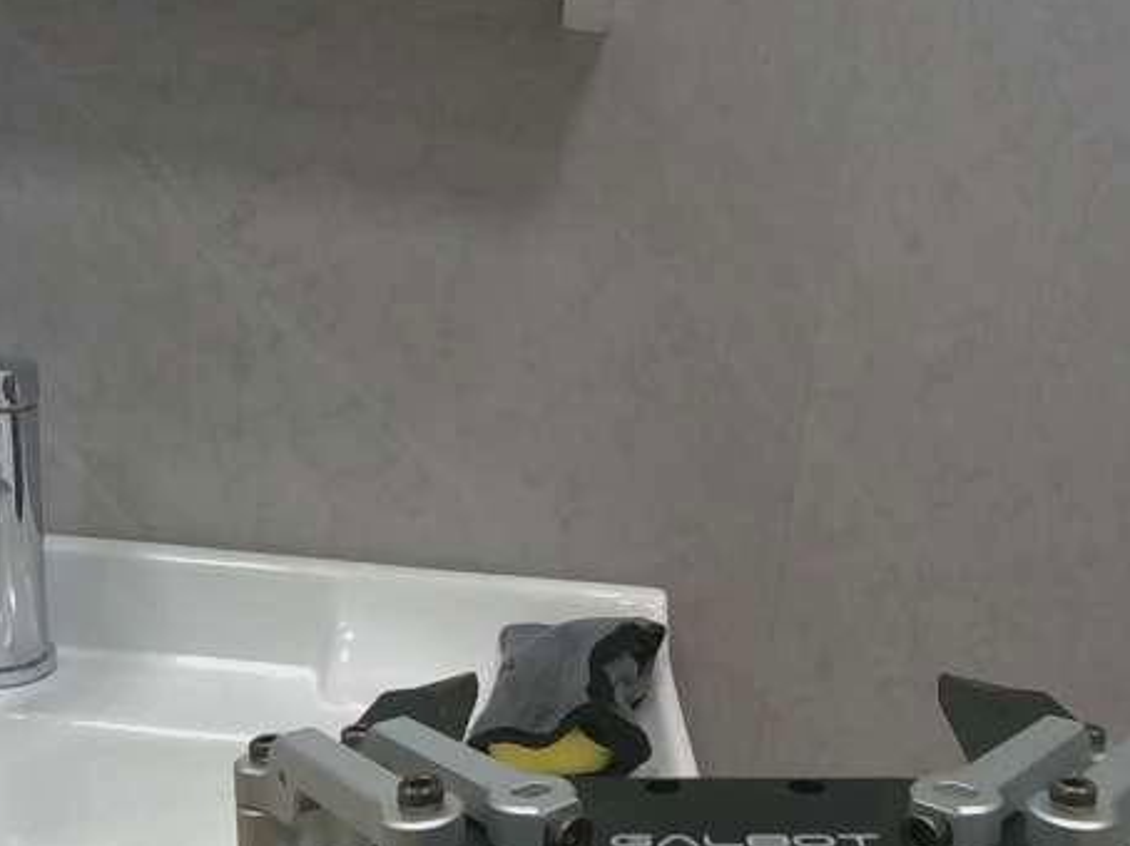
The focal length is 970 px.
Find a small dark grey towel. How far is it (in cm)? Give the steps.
Pixel: (578, 673)
Endpoints: (500, 671), (641, 698)
Span in pixels = √((641 - 500)² + (698 - 671)²) = 144 px
Physical span ≈ 8.2 cm
Depth = focal length · physical span / span in pixels = 970 · 8.2 / 144 = 55.2 cm
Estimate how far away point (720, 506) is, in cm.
67.2
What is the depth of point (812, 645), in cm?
70.0
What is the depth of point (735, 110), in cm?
61.4
